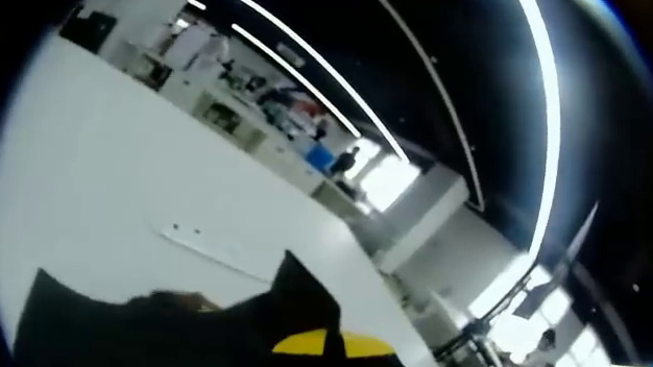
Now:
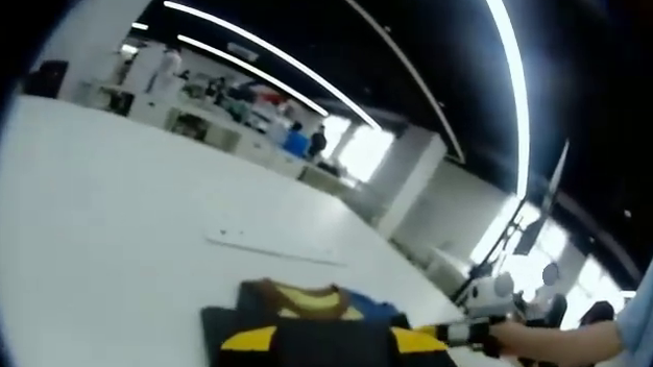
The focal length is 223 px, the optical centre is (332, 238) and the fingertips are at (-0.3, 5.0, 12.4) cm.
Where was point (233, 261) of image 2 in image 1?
[172, 264]
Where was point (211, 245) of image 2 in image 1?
[159, 241]
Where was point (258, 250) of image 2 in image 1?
[207, 258]
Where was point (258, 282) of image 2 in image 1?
[183, 294]
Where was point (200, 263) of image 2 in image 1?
[132, 255]
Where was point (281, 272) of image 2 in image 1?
[221, 290]
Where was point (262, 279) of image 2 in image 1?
[190, 294]
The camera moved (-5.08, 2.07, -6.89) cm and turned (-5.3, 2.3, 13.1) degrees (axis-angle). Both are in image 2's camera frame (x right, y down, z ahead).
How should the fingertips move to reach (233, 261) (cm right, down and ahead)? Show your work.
In image 1: (172, 264)
Lens distortion: too large to triangulate
Depth ≈ 26.3 cm
Right of the camera ≈ -12.6 cm
Down from the camera ≈ 2.9 cm
From the fingertips = (right, down, depth) - fingertips = (-12.6, 2.9, 26.3) - (-0.3, 5.0, 12.4) = (-12.3, -2.1, 13.9) cm
Would the fingertips close on that exact spot? no
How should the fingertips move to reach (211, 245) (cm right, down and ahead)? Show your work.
In image 1: (159, 241)
Lens distortion: too large to triangulate
Depth ≈ 26.1 cm
Right of the camera ≈ -15.9 cm
Down from the camera ≈ 1.0 cm
From the fingertips = (right, down, depth) - fingertips = (-15.9, 1.0, 26.1) - (-0.3, 5.0, 12.4) = (-15.6, -4.0, 13.7) cm
Would the fingertips close on that exact spot? no
